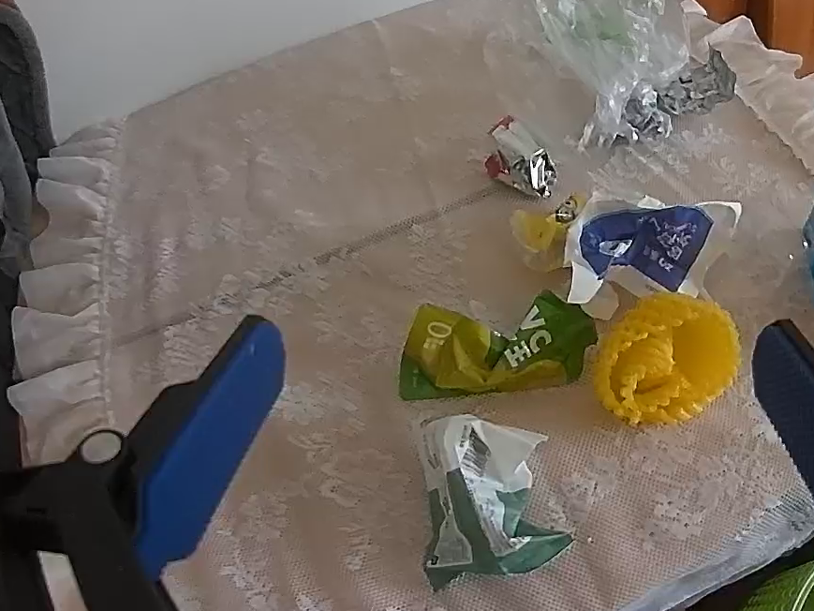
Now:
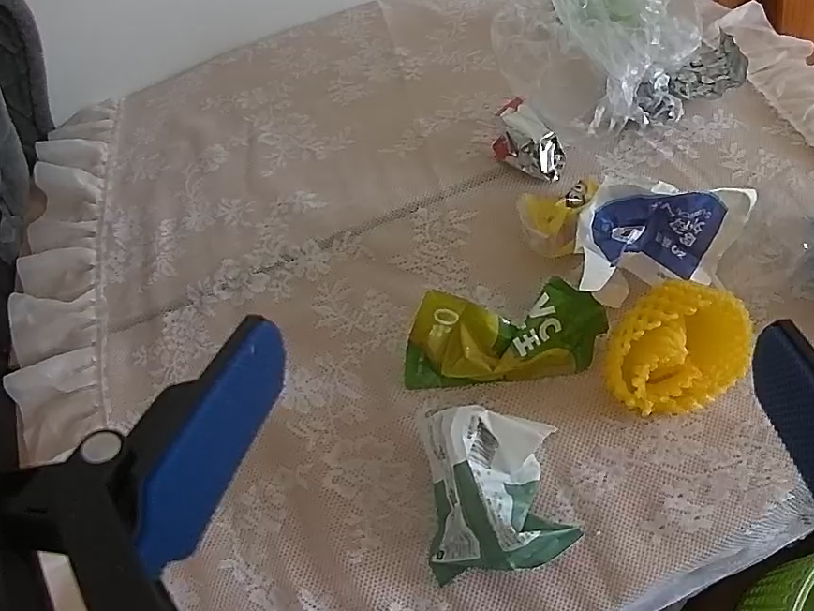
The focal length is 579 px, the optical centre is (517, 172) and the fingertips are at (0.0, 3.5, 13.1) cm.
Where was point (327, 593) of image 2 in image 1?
[326, 599]
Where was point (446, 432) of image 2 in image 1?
[439, 441]
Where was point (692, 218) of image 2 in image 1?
[679, 232]
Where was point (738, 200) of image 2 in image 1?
[724, 213]
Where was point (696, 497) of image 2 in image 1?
[686, 504]
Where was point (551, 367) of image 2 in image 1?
[542, 379]
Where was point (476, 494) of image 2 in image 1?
[469, 501]
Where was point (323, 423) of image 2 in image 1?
[323, 435]
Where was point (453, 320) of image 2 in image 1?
[446, 333]
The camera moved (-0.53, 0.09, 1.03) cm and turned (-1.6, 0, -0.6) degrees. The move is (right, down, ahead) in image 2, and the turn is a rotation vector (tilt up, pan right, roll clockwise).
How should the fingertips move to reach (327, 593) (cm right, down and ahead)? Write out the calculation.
Match in image 1: (326, 599)
Lens distortion: too large to triangulate
Depth by eye ≈ 23.8 cm
Right of the camera ≈ -10.2 cm
Down from the camera ≈ 22.7 cm
From the fingertips = (right, down, depth) - fingertips = (-10.2, 22.7, 23.8) - (0.0, 3.5, 13.1) = (-10.2, 19.2, 10.7) cm
Is that point where the fingertips would close? no
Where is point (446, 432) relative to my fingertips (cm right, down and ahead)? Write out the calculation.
Match in image 1: (439, 441)
Lens distortion: too large to triangulate
Depth by eye ≈ 27.2 cm
Right of the camera ≈ -3.6 cm
Down from the camera ≈ 13.3 cm
From the fingertips = (right, down, depth) - fingertips = (-3.6, 13.3, 27.2) - (0.0, 3.5, 13.1) = (-3.6, 9.8, 14.1) cm
Is that point where the fingertips would close? no
